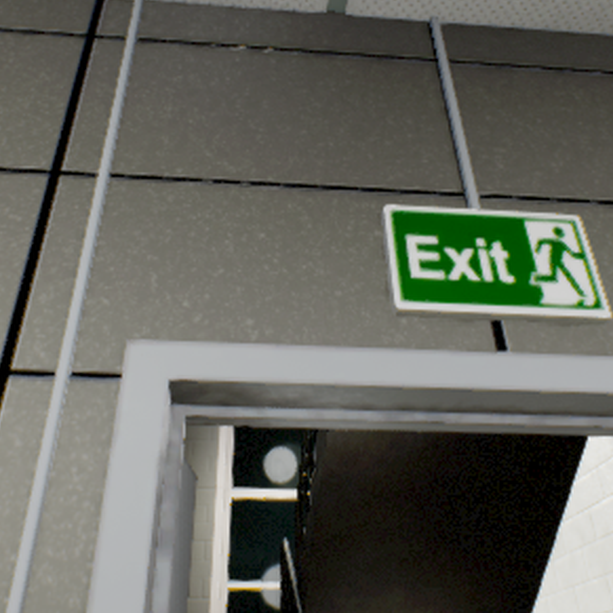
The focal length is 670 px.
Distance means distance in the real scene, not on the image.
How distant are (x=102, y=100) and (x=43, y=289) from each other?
57 centimetres

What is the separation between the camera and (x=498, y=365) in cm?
142

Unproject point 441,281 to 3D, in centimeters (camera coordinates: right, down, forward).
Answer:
(29, -7, 149)

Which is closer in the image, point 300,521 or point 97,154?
point 97,154

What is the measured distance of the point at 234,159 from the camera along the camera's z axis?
1.63 metres

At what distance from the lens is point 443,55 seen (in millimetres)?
1883

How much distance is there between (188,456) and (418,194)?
637 cm

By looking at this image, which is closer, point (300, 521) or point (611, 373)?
point (611, 373)

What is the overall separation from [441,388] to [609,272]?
1.79 ft

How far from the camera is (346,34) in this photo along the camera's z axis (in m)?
1.91

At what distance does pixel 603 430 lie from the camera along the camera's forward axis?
5.09 feet

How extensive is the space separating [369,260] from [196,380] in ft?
1.57

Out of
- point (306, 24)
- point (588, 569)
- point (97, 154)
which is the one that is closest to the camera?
point (97, 154)

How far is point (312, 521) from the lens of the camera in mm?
4369

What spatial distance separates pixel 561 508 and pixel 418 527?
2.86 ft

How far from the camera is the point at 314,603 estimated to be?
15.1 ft

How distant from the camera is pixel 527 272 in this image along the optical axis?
1.53 m

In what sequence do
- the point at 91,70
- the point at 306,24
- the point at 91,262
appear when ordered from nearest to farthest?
the point at 91,262, the point at 91,70, the point at 306,24

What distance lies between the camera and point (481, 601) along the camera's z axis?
4.71 meters

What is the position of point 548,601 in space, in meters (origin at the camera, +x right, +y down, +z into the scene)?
(1.50, 1.79, 4.57)

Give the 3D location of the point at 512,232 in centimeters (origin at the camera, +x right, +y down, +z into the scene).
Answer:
(48, -18, 158)

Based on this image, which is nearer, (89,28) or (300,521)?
(89,28)

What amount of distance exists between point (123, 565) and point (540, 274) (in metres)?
1.03
